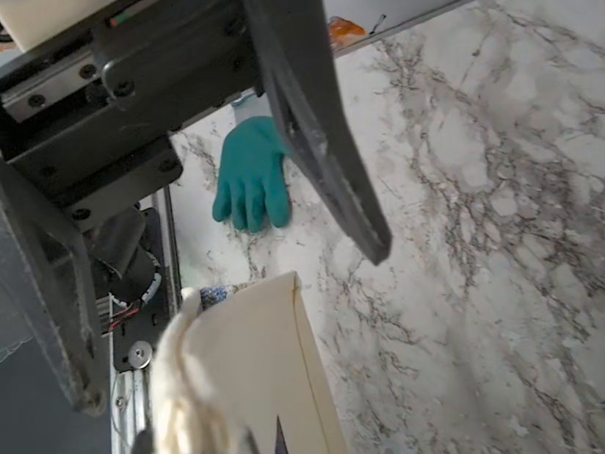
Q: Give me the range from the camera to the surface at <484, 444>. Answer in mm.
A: 468
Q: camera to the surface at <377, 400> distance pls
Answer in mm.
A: 497
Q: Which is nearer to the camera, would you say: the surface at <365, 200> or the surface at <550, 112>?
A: surface at <365, 200>
